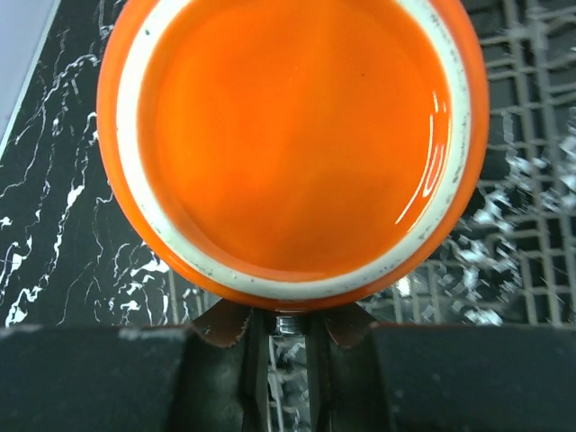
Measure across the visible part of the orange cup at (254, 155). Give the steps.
Real span ≈ 8.8 cm
Opposite edges: (103, 155), (483, 155)
Span in the image = 483 - 103 = 380 px
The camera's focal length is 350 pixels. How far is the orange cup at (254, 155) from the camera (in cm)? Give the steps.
Distance = focal length * real span / span in the image = 350 * 8.8 / 380 = 8.1 cm
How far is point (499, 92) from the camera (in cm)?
28.4
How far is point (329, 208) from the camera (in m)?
0.088
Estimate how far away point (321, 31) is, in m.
0.079
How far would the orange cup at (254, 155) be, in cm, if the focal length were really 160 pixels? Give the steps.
Distance = focal length * real span / span in the image = 160 * 8.8 / 380 = 3.7 cm
